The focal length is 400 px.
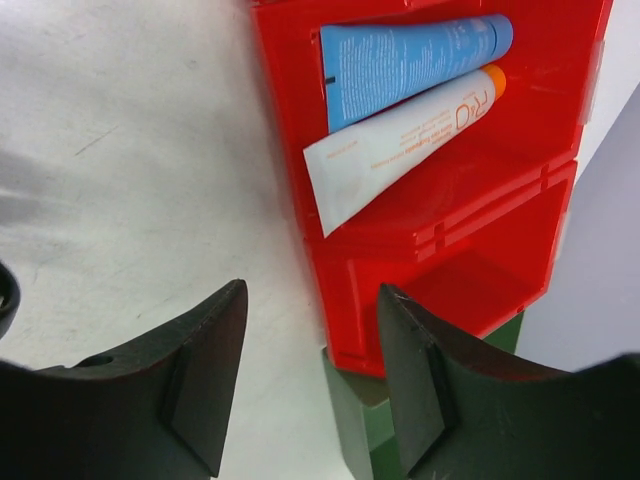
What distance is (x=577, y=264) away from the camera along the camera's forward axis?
1.443 feet

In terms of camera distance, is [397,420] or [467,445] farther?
[397,420]

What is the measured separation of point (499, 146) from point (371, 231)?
0.120 m

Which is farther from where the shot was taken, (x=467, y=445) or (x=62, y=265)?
(x=62, y=265)

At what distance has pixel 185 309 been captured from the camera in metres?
0.245

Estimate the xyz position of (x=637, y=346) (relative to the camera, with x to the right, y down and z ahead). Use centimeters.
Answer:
(31.6, 10.7, 38.5)

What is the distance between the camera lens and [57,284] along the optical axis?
19.8 cm

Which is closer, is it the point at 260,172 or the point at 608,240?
the point at 260,172

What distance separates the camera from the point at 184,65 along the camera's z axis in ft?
0.608

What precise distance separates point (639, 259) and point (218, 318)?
0.464m

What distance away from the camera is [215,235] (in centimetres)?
23.4

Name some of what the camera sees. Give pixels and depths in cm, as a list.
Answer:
- blue tube (410,60): 19.9 cm
- white tube (400,146): 21.2 cm

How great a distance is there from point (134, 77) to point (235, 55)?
1.94 inches

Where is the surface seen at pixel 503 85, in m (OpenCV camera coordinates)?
(0.124, -0.103, 0.261)

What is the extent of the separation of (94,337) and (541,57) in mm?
310

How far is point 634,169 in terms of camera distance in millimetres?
420

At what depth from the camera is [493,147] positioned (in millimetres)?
261

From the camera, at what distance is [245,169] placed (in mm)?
225
